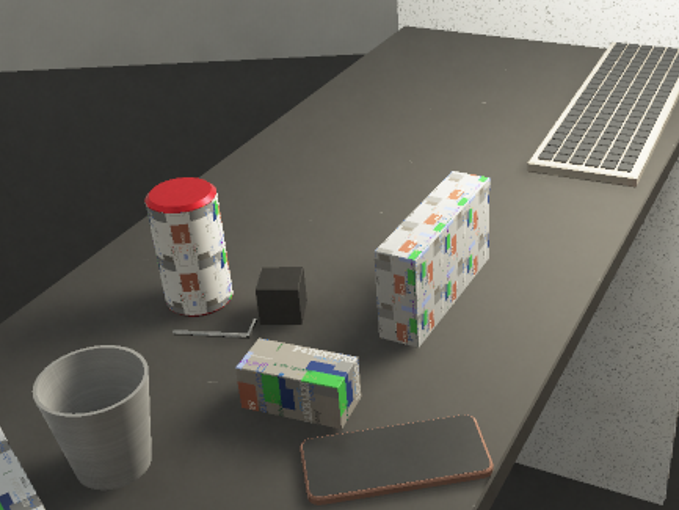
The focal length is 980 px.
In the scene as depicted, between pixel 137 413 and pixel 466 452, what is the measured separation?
0.832 ft

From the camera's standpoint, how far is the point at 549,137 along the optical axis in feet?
3.996

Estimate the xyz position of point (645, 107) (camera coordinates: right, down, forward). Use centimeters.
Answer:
(39.8, -19.2, 126.7)

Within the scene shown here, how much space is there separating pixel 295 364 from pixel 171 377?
0.444 feet

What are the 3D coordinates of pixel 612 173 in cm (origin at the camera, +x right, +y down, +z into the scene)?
(31.6, -9.4, 112.5)

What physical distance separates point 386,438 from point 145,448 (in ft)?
0.621

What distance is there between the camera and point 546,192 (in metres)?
1.126

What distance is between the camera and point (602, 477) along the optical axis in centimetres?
193.8

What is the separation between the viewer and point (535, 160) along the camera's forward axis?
1165 mm

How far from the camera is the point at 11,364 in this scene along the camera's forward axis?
3.007 ft

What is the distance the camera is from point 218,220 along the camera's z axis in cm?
93.1

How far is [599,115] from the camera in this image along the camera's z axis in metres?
1.256

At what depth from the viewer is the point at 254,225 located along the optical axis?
110.9 centimetres

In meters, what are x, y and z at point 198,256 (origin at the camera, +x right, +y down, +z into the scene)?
(-0.132, 0.002, 0.924)

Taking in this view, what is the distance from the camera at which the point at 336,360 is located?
81.2 centimetres
